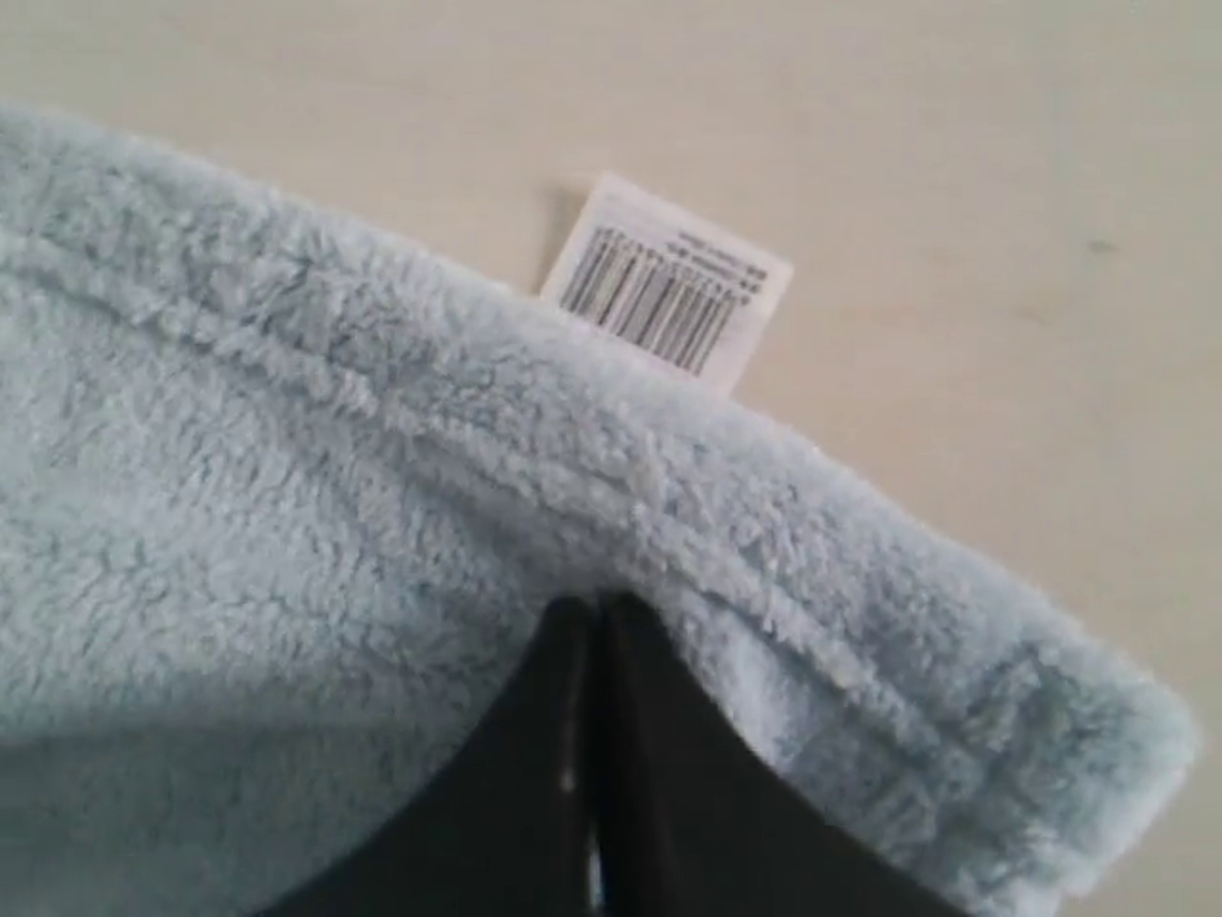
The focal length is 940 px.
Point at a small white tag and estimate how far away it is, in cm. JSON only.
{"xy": [646, 272], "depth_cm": 12.3}
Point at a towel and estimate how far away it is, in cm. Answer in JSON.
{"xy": [312, 467], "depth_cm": 11.7}
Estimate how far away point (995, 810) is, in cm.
10.9
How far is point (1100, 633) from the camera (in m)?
0.117
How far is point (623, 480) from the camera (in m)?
0.112
